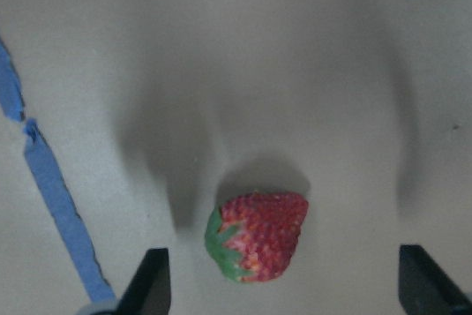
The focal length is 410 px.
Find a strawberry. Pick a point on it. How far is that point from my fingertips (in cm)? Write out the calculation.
Where the fingertips would meet: pixel (282, 259), depth ≈ 16.0 cm
Strawberry: pixel (252, 233), depth ≈ 13.6 cm
Ahead = object depth - fingertip depth = 13.6 - 16.0 = -2.4 cm
Right of the fingertips ≈ -1.2 cm
Down from the fingertips ≈ -1.7 cm
Total distance = √(ahead² + right² + down²) = √((-2.4)² + (-1.2)² + (-1.7)²) = 3.2 cm
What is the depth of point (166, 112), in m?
0.14
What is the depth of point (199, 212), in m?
0.16
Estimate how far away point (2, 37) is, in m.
0.13
